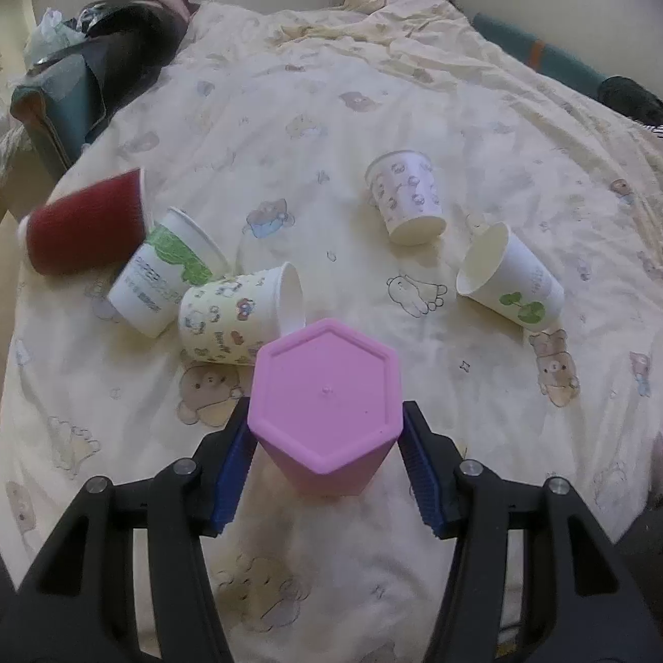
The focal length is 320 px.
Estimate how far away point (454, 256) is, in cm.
27.1
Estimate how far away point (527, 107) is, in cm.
43.5
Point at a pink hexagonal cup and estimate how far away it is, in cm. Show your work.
Location: (326, 387)
Opposite edges: (251, 397), (402, 417)
Apparent span = sqrt((402 - 251)**2 + (417 - 397)**2) = 152 px
Physical span ~ 4.2 cm
Distance from the camera = focal length * physical span / apparent span = 320 * 4.2 / 152 = 8.8 cm
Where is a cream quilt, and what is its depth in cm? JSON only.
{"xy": [272, 113], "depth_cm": 37.5}
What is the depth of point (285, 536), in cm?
15.7
